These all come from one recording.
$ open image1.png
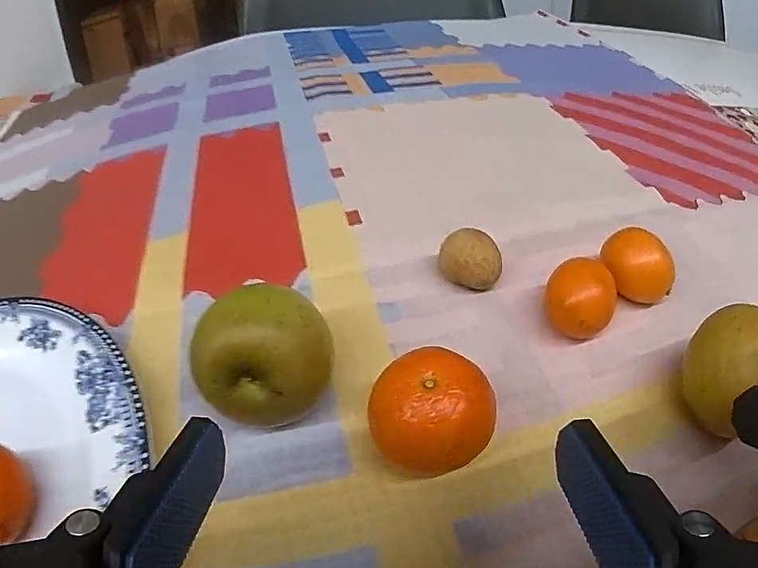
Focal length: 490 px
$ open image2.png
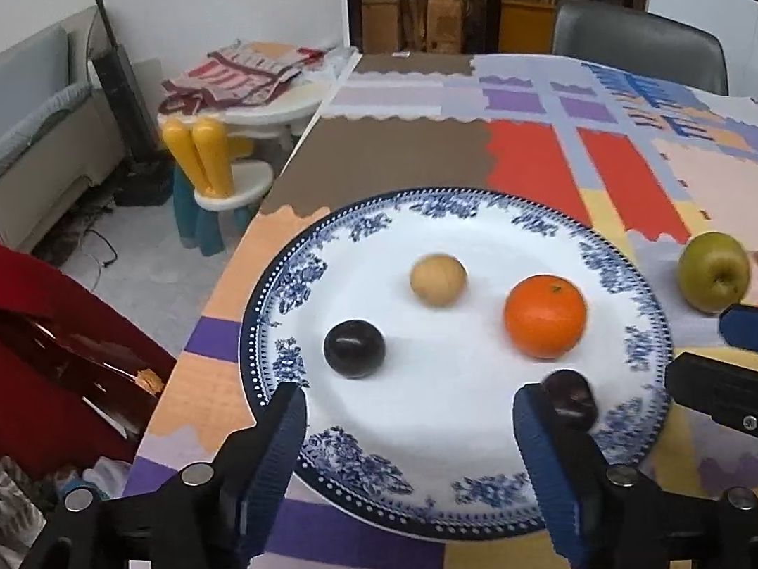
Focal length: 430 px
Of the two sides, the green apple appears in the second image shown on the right.
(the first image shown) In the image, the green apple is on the left.
